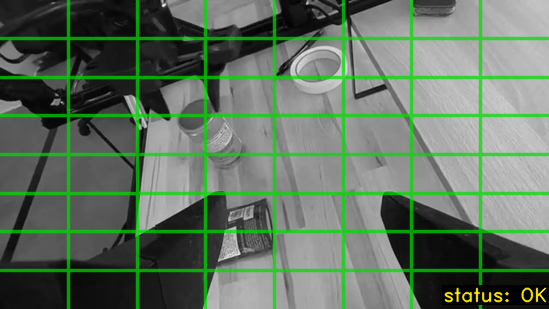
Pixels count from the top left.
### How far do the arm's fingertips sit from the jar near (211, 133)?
0.297 m in a straight line.

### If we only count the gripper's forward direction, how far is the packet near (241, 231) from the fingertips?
0.229 m in the pointing direction.

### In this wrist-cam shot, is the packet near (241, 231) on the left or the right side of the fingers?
Left, that's it.

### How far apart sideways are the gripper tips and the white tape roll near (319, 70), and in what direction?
0.061 m to the right.

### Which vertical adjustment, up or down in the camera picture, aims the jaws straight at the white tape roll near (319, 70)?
Looks like up.

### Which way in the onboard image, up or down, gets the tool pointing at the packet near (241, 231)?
The gripper should go down.

